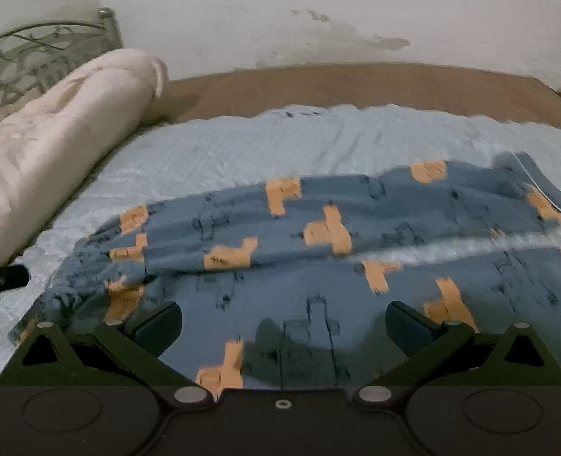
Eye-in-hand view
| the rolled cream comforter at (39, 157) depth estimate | 0.434 metres |
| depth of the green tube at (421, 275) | no green tube visible |
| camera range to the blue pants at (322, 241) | 0.280 metres |
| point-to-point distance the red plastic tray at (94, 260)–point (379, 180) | not in the image |
